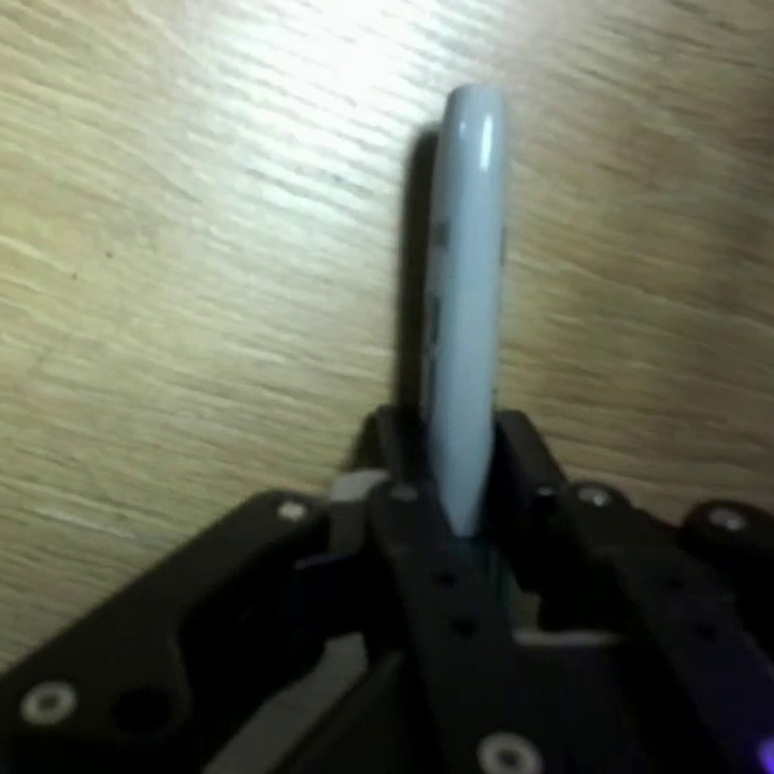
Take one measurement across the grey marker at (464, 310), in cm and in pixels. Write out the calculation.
True size ≈ 1.4 cm
Edge pixels: (425, 309), (497, 312)
Apparent size = sqrt((497 - 425)^2 + (312 - 309)^2) = 72 px
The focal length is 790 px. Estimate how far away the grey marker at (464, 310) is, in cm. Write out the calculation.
Depth = focal length * true size / apparent size = 790 * 1.4 / 72 = 15.4 cm
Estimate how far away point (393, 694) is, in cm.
8.7
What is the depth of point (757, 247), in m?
0.181
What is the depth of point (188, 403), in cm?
17.1
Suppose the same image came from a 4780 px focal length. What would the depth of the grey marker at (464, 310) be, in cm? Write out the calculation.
Depth = focal length * true size / apparent size = 4780 * 1.4 / 72 = 92.9 cm
